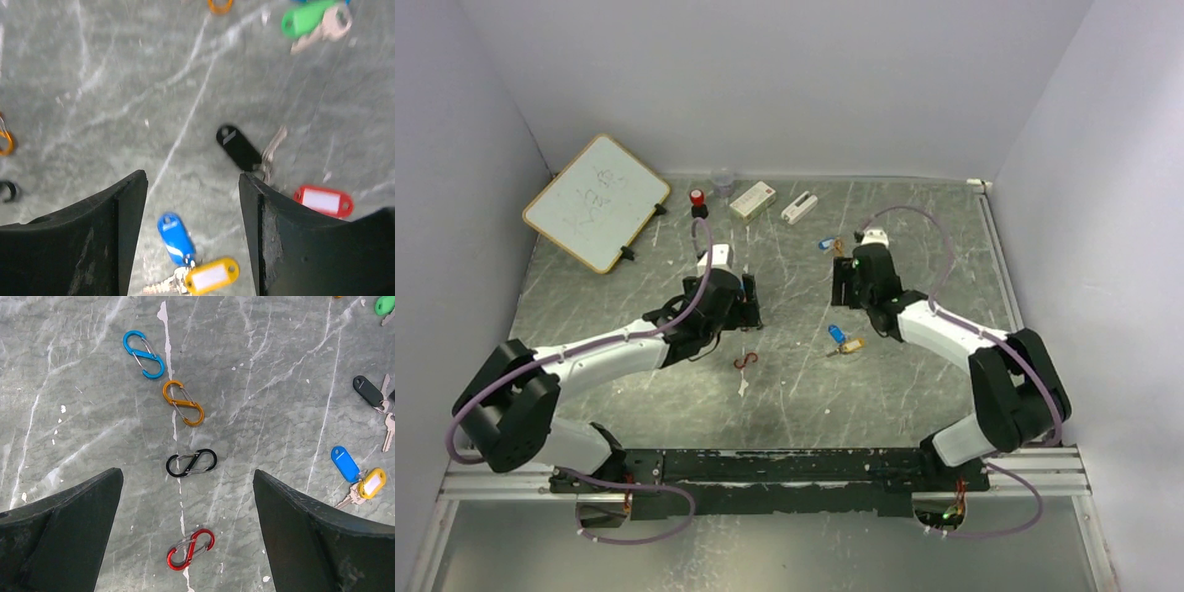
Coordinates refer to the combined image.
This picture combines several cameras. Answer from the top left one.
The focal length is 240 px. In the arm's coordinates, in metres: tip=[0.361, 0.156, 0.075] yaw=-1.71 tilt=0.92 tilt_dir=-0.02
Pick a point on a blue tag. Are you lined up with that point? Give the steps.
Blue tag: pixel (175, 237)
Spot straight below the gripper: (209, 167)
Offset right in the picture ≈ -0.030 m
Offset up in the picture ≈ -0.063 m
Picture right, in the arm's axes = (cos(yaw), sin(yaw)) = (cos(-1.71), sin(-1.71)) = (-0.139, -0.990)
Picture up, in the arm's axes = (-sin(yaw), cos(yaw)) = (0.990, -0.139)
Move = offset right × picture right + offset up × picture up = -0.030 × (-0.139, -0.990) + (-0.063) × (0.990, -0.139) = (-0.058, 0.038) m
Target = tip + move = (0.361, 0.156) + (-0.058, 0.038) = (0.303, 0.194) m
Distance to move = √((-0.058)² + 0.038²) = 0.069 m
Lined up (within 0.02 m)? 0.069 ≥ 0.02, so no
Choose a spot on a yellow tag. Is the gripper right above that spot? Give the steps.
Yellow tag: pixel (212, 275)
Spot straight below the gripper: (209, 167)
Offset right in the picture ≈ 0.004 m
Offset up in the picture ≈ -0.094 m
Picture right, in the arm's axes = (cos(yaw), sin(yaw)) = (cos(-1.71), sin(-1.71)) = (-0.139, -0.990)
Picture up, in the arm's axes = (-sin(yaw), cos(yaw)) = (0.990, -0.139)
Move = offset right × picture right + offset up × picture up = 0.004 × (-0.139, -0.990) + (-0.094) × (0.990, -0.139) = (-0.094, 0.009) m
Target = tip + move = (0.361, 0.156) + (-0.094, 0.009) = (0.267, 0.165) m
Distance to move = √((-0.094)² + 0.009²) = 0.094 m
Lined up (within 0.02 m)? 0.094 ≥ 0.02, so no
